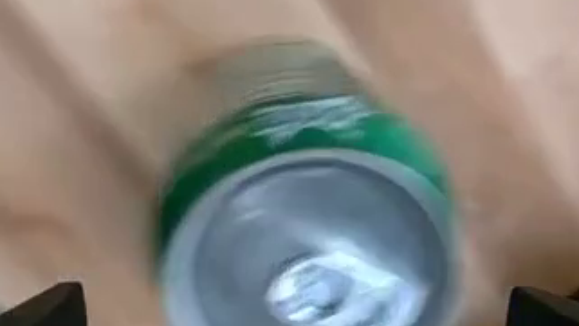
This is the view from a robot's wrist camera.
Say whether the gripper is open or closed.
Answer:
The gripper is open, with its two dark fingertips far apart at the lower corners.
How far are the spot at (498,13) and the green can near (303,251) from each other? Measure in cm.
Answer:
The Euclidean distance from the spot at (498,13) to the green can near (303,251) measures 14.9 cm.
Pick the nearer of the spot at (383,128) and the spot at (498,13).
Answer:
In the depth comparison of the spot at (383,128) and the spot at (498,13), the closer one is the spot at (383,128).
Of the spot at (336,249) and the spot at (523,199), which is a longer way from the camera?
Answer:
Comparing the spot at (336,249) with the spot at (523,199), the object at greater depth is the spot at (523,199).
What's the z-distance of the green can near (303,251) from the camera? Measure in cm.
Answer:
The distance between the lens and the green can near (303,251) is 10.4 cm.
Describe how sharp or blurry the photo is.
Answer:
Blurry, with motion blur
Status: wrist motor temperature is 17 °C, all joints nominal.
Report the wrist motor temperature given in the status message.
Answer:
17 °C
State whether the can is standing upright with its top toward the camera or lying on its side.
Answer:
Upright, top toward the camera
